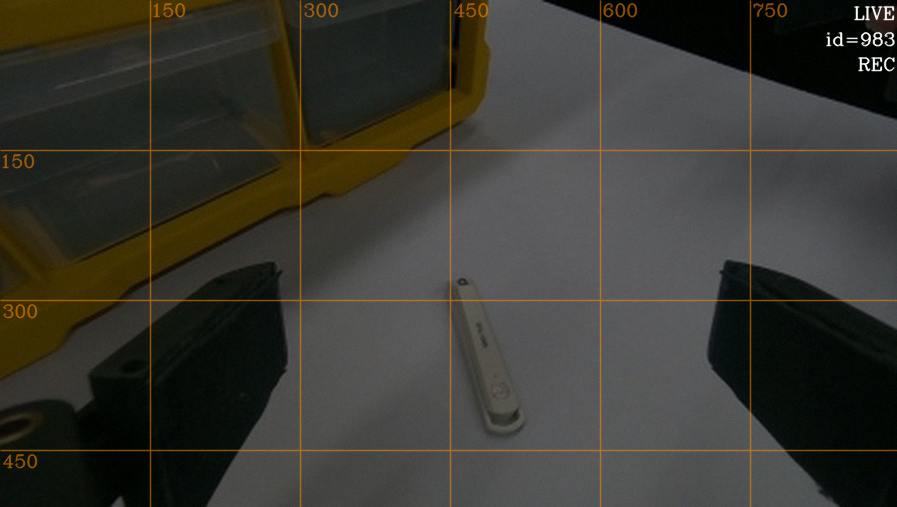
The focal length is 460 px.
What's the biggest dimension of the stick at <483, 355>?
~2.7 inches
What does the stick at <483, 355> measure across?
~0.6 inches
